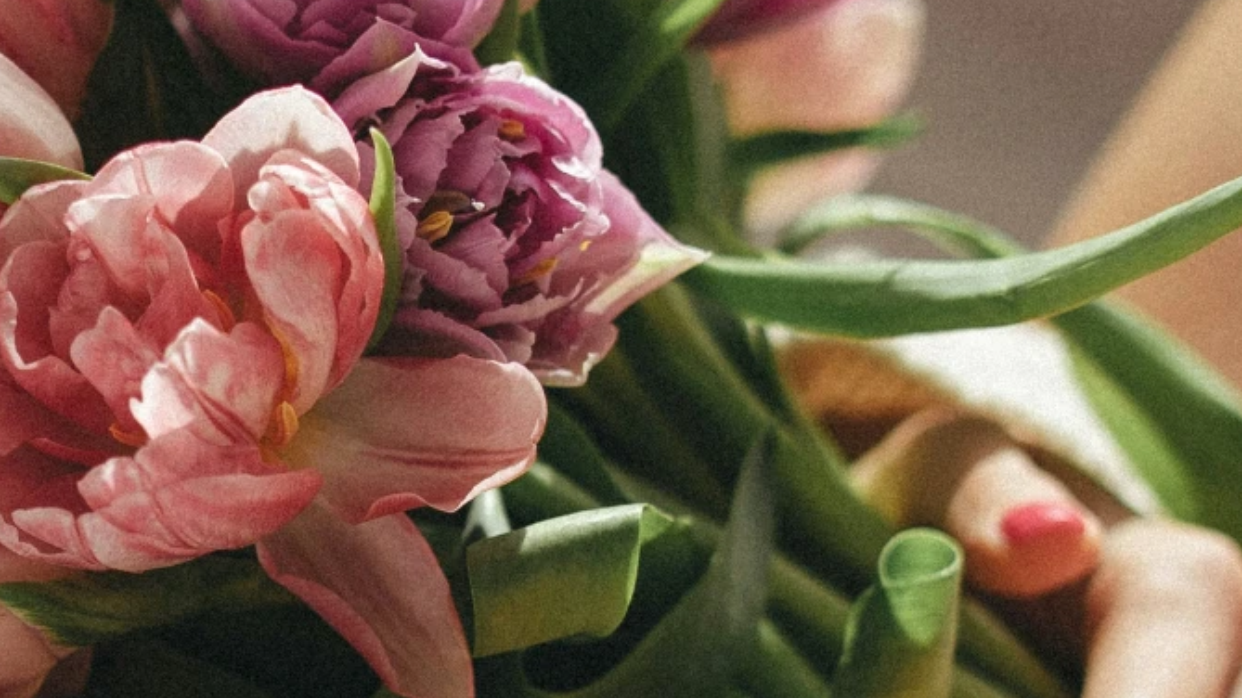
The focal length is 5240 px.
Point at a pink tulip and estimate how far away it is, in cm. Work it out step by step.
Position in the image: (232, 387)
Edge pixels: (10, 208), (472, 671)
Span in pixels = √((472 - 10)² + (671 - 208)²) = 654 px
Actual span ≈ 10.8 cm
Distance from the camera = focal length · actual span / span in pixels = 5240 · 10.8 / 654 = 86.5 cm
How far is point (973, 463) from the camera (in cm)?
107.0
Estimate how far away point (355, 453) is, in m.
0.878
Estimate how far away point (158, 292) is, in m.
0.854
